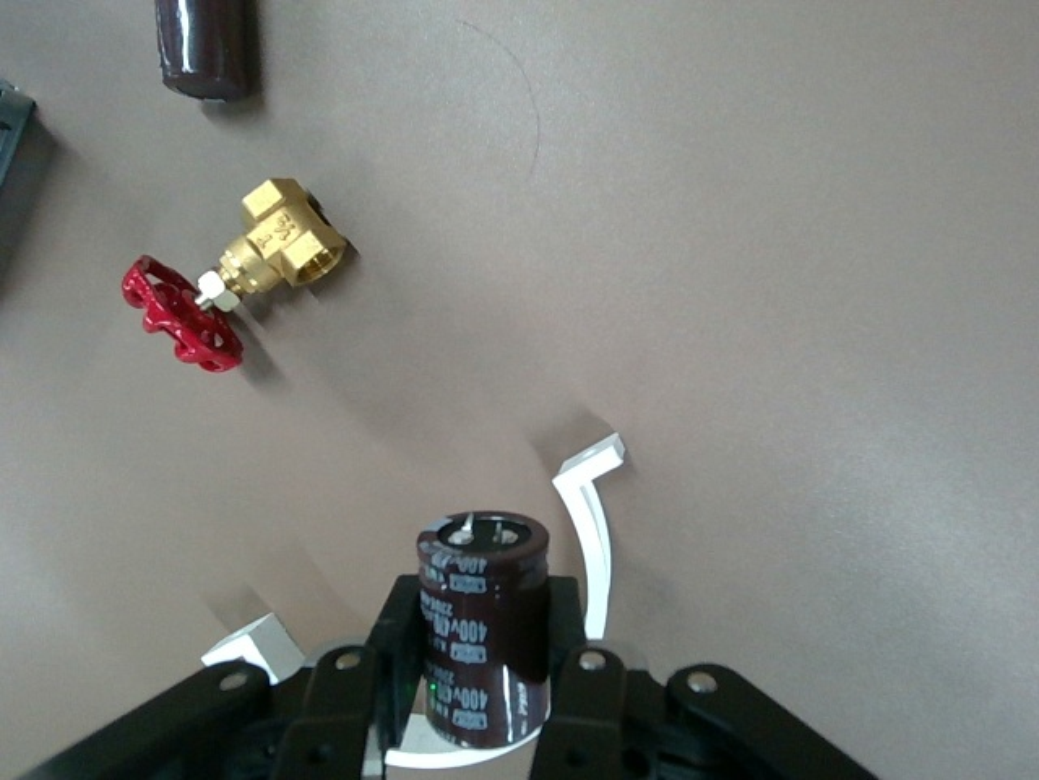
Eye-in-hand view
closer one (the electrolytic capacitor, the dark brown cylinder): electrolytic capacitor
distance from camera to the red handwheel (mm): 232
the electrolytic capacitor len (mm): 51
the electrolytic capacitor width (mm): 27
